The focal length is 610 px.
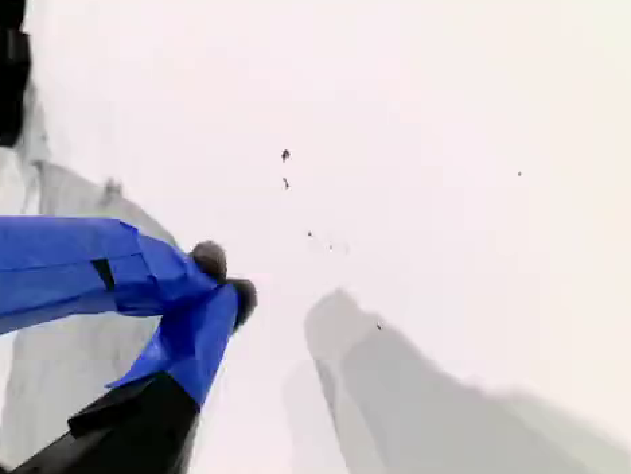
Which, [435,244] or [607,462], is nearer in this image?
[607,462]

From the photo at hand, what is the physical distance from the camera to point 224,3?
0.225 m

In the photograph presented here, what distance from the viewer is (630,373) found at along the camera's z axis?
0.310 ft

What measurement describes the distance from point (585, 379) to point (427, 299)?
35 millimetres

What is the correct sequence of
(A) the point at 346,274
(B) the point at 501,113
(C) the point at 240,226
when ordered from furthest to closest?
(C) the point at 240,226 > (A) the point at 346,274 > (B) the point at 501,113

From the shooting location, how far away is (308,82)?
172mm

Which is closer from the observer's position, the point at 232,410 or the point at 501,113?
the point at 501,113

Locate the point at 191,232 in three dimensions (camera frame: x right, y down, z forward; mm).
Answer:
(-45, -2, 220)

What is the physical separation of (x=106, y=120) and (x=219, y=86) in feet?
0.448

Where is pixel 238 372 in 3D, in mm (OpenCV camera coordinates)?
(-23, 40, 181)

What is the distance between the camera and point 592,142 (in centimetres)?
10.4

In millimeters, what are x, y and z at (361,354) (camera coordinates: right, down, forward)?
(10, 27, 141)

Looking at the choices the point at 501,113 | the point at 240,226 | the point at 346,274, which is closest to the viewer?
the point at 501,113

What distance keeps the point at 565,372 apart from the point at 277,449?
84 mm

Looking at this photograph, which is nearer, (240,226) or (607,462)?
(607,462)

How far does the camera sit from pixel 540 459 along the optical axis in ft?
0.340

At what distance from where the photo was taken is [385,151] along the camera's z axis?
143mm

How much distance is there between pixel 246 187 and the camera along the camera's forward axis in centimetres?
19.2

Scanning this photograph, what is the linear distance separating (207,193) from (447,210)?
0.109 m

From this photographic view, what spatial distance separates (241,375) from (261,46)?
10.4 centimetres

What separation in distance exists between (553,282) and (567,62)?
0.125 feet

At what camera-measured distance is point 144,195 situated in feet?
0.865

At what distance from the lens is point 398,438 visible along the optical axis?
12.8 centimetres
